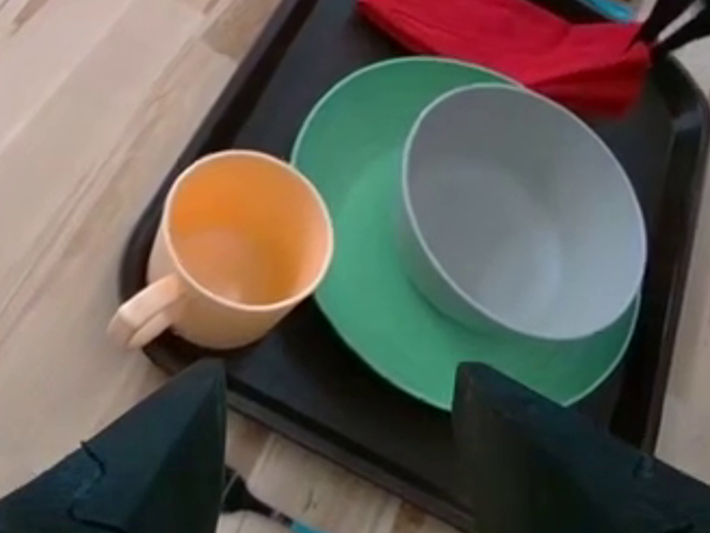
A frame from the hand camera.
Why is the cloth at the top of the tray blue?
The cloth-like item at the top of the tray is red rather than blue.

If the gripper moves 700 millimetres in the direction it points, is it still short of the mug at x=234, y=252, or not?
no

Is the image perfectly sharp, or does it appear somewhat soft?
The image appears somewhat soft, with limited fine detail.

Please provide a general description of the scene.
A dark tray rests on a light wood-patterned surface and holds a peach-orange mug, a green plate and a grey bowl placed on the plate. A red cloth-like item lies near the top of the tray, and part of a fork is visible near the bottom of the view. Two dark gripper fingers extend into the picture from the lower edge.

how far is the plate at x=371, y=304 in front of gripper along the direction its pointing
318 millimetres

how far sideways is the mug at x=234, y=252 from the tool tip
42 millimetres to the left

Is the gripper more to the left than the plate at x=371, y=304 is?
yes

